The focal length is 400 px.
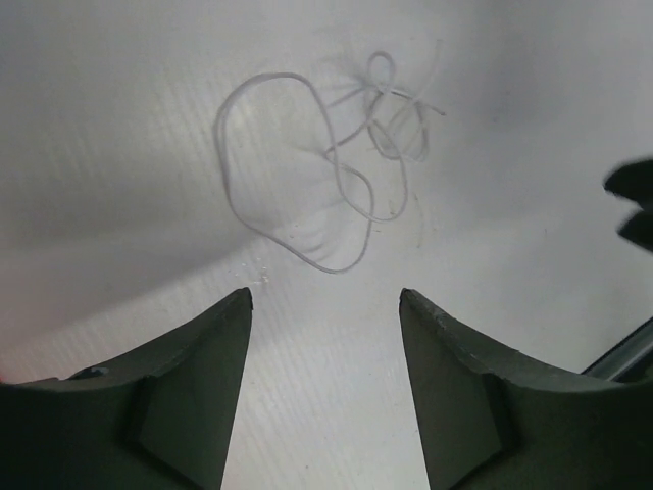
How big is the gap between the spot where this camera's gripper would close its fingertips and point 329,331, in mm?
71

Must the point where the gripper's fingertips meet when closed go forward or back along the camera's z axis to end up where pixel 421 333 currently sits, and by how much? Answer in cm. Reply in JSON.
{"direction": "back", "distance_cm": 3.5}

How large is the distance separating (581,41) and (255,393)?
0.938 ft

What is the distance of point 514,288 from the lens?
286mm

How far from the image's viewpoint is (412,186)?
21.6cm

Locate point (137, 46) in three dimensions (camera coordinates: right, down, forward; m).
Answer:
(-0.068, -0.072, 0.140)

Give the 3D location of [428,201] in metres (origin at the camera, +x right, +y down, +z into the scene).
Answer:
(0.055, -0.028, 0.224)

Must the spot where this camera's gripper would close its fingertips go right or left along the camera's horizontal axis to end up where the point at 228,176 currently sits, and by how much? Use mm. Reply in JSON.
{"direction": "left", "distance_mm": 41}

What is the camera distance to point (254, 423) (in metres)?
0.210

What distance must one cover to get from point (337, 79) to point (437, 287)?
0.136m

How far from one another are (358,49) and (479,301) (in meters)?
0.178

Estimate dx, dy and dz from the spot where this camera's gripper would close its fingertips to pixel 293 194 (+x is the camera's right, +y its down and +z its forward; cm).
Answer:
(-1.5, -4.3, 3.4)

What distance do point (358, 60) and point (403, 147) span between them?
48 millimetres

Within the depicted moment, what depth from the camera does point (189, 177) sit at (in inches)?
6.30

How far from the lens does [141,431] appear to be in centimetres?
6.2

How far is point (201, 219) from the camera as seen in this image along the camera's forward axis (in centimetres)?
16.7

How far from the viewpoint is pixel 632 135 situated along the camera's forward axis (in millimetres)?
304

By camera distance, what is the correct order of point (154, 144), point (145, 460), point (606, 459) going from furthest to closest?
1. point (154, 144)
2. point (145, 460)
3. point (606, 459)

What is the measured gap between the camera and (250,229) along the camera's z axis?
0.586ft

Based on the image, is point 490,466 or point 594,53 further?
point 594,53

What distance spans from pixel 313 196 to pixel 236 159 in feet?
0.132

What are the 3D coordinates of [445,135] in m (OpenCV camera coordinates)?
(0.063, -0.063, 0.216)

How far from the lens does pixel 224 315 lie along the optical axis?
112mm

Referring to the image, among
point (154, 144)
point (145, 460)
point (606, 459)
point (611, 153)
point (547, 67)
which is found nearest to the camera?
point (606, 459)

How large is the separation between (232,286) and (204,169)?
0.053 m

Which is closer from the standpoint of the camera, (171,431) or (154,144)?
(171,431)

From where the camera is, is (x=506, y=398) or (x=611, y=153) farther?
(x=611, y=153)
